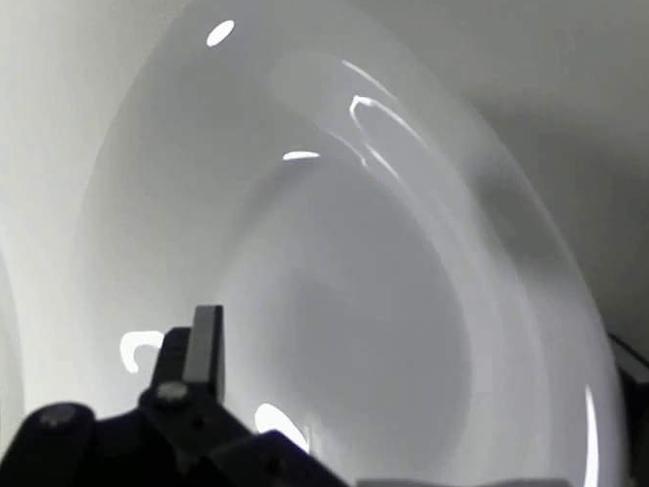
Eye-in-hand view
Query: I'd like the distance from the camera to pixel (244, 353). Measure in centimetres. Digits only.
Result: 25.9
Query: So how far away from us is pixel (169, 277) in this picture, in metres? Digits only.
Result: 0.278
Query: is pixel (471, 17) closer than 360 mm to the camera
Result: yes
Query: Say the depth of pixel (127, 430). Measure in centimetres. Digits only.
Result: 11.1
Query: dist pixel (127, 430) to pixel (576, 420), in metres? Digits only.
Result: 0.101
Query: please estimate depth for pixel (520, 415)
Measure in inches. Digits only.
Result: 7.2
